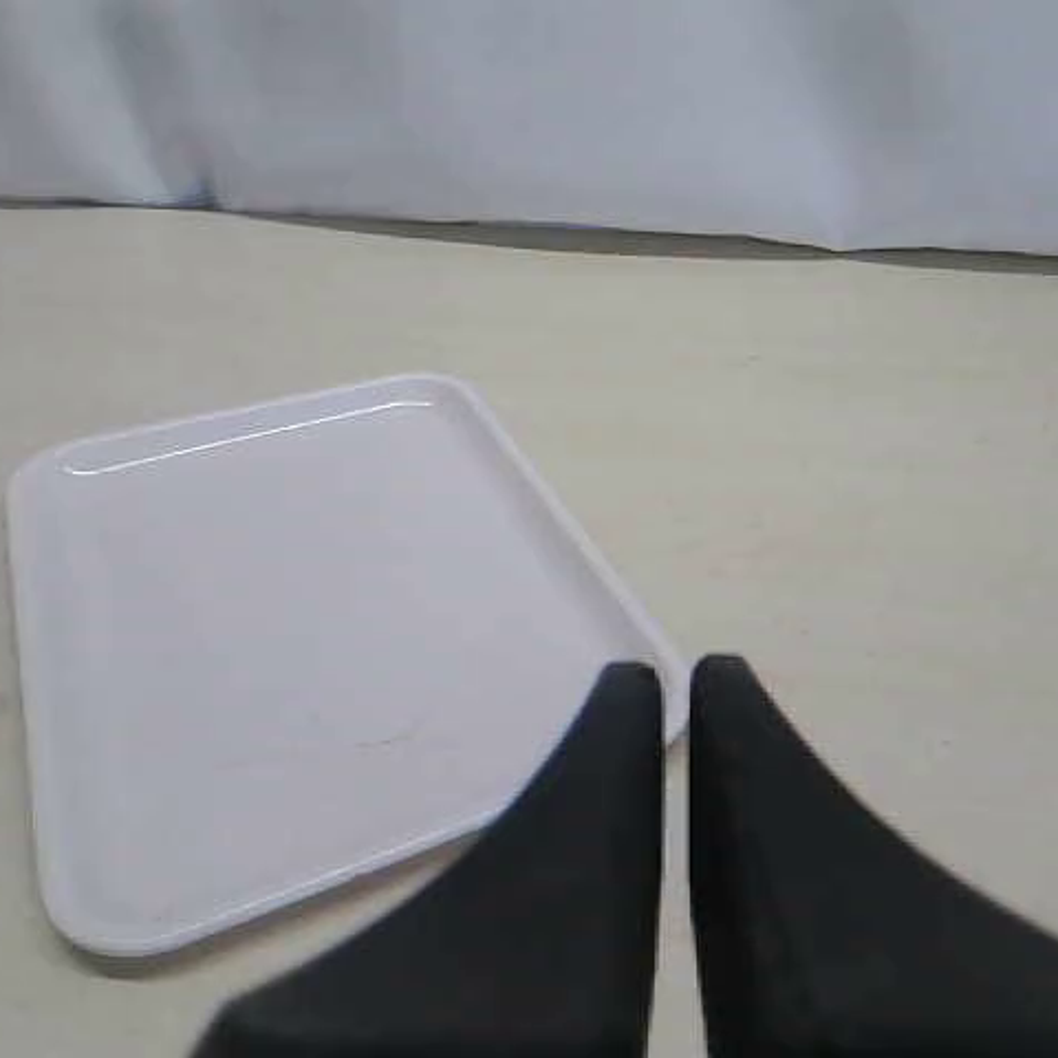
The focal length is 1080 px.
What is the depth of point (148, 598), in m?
0.40
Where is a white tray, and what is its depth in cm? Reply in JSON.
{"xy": [316, 618], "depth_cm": 39.3}
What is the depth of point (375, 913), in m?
0.30
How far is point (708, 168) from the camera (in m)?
0.63
